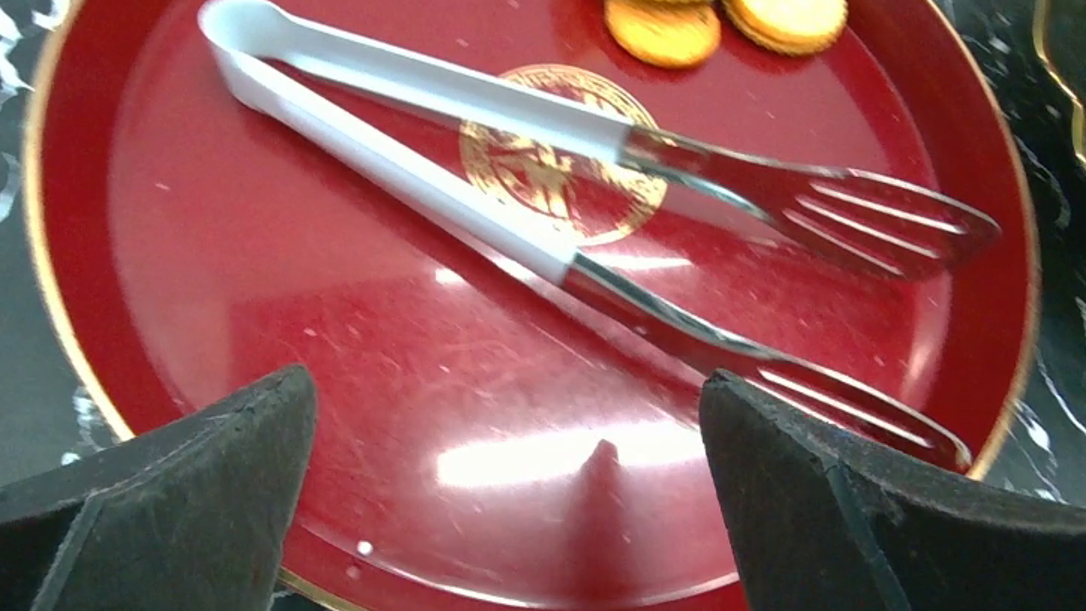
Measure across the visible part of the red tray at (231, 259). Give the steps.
Physical size ≈ 27.1 cm
Edge pixels: (45, 296), (1035, 296)
Size in pixels = 1035 - 45 = 990 px
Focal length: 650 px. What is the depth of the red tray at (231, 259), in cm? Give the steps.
Depth = focal length × physical size / size in pixels = 650 × 27.1 / 990 = 17.8 cm
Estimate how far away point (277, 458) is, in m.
0.126
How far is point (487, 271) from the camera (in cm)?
19.8
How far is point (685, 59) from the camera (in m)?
0.234
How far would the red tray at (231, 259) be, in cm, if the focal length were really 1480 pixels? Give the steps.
Depth = focal length × physical size / size in pixels = 1480 × 27.1 / 990 = 40.5 cm
